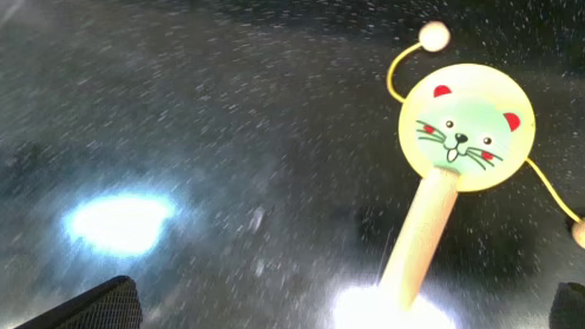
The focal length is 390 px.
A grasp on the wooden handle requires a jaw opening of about 0.5 inches.
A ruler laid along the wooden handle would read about 2.1 inches.
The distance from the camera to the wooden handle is 5.7 inches.
